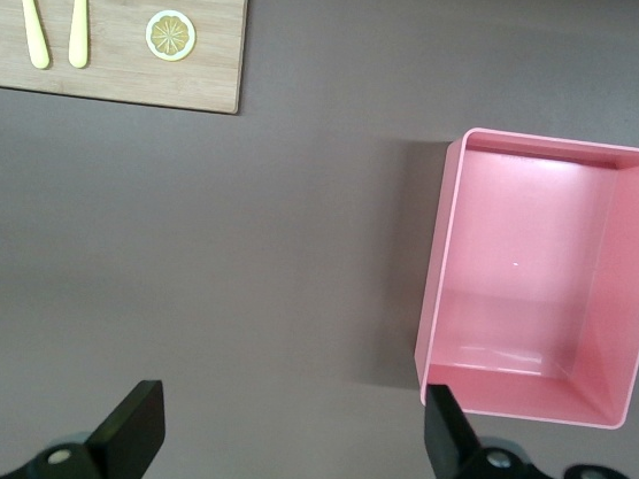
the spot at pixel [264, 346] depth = 62.3 centimeters.
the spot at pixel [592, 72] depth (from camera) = 54.5 centimeters.
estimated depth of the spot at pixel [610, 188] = 56.6 centimeters.
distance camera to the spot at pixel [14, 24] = 55.4 centimeters.
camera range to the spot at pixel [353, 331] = 61.5 centimeters.
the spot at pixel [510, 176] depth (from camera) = 56.9 centimeters.
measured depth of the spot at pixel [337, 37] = 55.0 centimeters.
